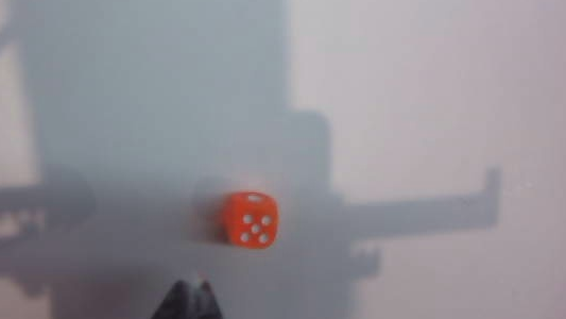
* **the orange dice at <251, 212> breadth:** 1.5 centimetres
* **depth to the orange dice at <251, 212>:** 12.9 centimetres
